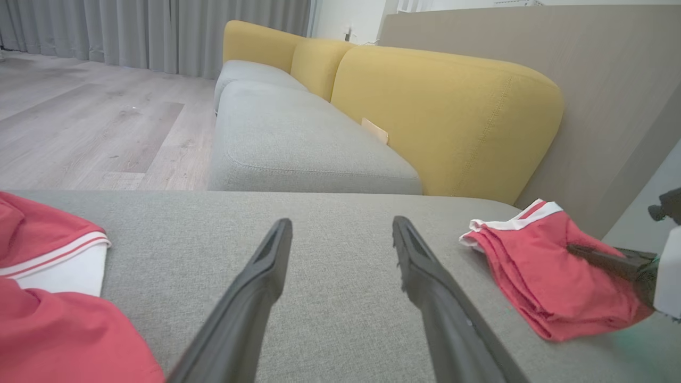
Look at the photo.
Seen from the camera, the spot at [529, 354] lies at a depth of 0.2 m.
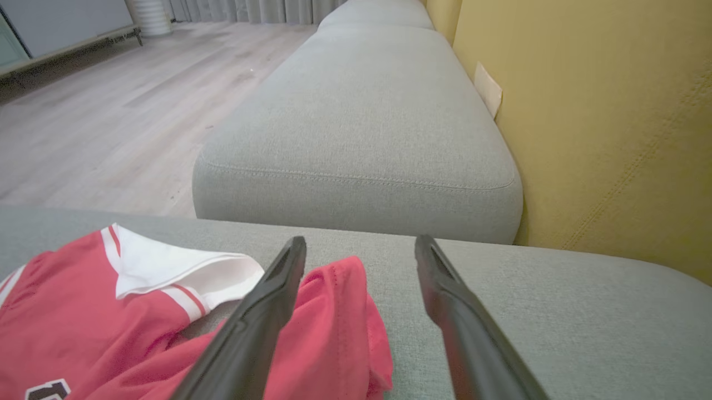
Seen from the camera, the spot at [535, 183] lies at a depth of 0.4 m.
